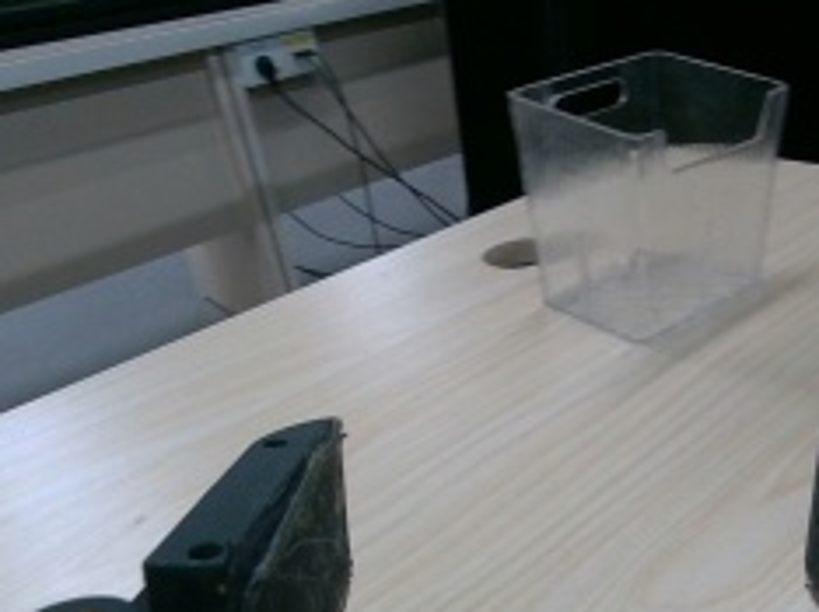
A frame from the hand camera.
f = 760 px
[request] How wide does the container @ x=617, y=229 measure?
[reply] 12.3 centimetres.
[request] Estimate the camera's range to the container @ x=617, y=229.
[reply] 35.4 centimetres.
